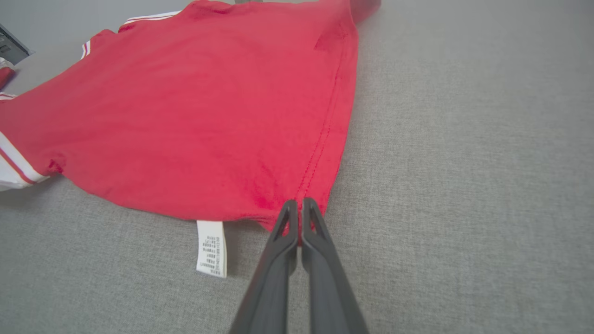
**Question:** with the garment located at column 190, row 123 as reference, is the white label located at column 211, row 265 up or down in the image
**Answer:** down

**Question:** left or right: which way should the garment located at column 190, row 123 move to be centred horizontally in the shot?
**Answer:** right

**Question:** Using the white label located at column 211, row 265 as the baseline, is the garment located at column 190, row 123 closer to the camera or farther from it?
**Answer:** farther

